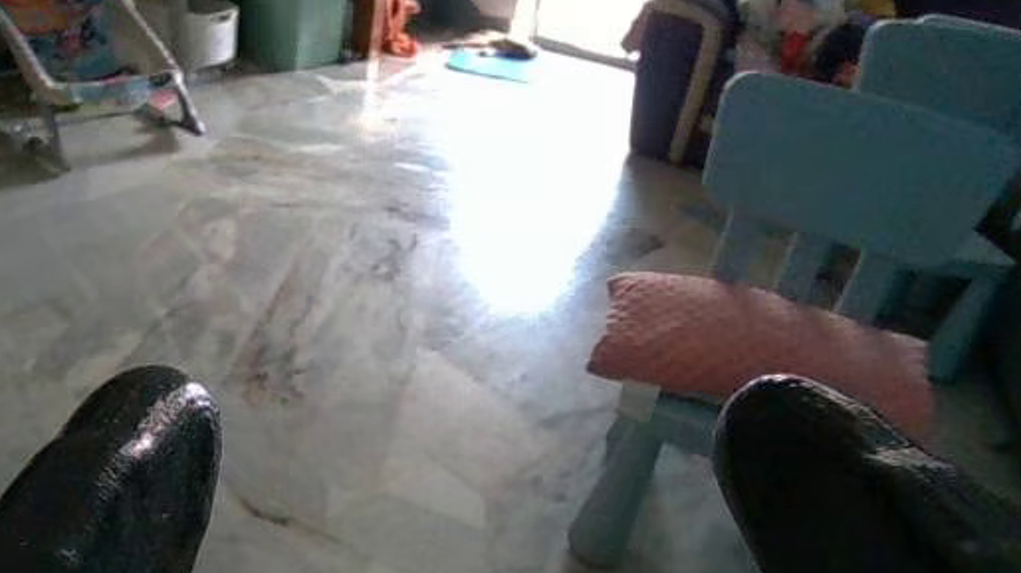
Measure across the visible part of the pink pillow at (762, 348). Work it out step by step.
True span ≈ 40.1 cm
Edge pixels: (607, 319), (927, 379)
Span in the image = √((927 − 607)² + (379 − 319)²) = 326 px
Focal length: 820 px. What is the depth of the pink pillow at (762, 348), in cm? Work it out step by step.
Distance = focal length × true span ÷ span in the image = 820 × 40.1 ÷ 326 = 100.9 cm
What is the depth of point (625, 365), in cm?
103.7
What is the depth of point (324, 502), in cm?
119.2
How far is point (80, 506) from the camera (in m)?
0.070
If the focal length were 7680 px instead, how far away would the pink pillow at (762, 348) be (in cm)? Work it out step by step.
Distance = focal length × true span ÷ span in the image = 7680 × 40.1 ÷ 326 = 944.7 cm
